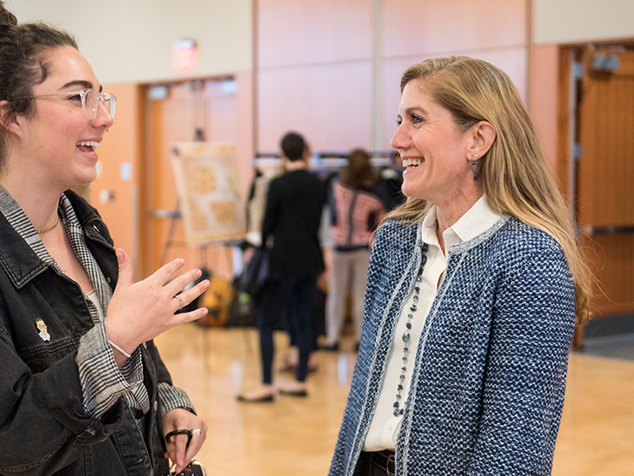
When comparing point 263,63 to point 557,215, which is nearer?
point 557,215

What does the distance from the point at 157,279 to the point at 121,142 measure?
10.4 metres

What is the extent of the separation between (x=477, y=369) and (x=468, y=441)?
0.46ft

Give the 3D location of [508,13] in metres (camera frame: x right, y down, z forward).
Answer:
(1.72, -2.03, 7.70)

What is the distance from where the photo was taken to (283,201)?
19.1 ft

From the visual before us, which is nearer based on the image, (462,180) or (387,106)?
(462,180)

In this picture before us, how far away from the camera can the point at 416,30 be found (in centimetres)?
839

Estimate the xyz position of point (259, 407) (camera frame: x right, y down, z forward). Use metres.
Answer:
(-0.38, 1.13, 5.57)

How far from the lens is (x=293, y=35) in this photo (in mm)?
9515

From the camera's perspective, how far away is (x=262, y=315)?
5.78 m

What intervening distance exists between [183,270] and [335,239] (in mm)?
3066

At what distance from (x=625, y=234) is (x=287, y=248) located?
13.3ft

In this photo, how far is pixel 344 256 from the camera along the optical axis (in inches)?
284

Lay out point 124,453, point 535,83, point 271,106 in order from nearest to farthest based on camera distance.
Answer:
1. point 124,453
2. point 535,83
3. point 271,106

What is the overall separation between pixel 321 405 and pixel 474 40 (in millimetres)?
4022

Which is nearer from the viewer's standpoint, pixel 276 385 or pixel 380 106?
pixel 276 385

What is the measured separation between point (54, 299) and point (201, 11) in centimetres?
948

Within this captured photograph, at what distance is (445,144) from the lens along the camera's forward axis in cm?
177

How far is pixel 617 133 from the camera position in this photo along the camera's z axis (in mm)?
8078

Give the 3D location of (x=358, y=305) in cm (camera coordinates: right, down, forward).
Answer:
(38, 62, 769)

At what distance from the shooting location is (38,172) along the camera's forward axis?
154cm

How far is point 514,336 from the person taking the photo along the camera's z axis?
1.59 metres

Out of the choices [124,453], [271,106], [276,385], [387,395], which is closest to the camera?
[124,453]
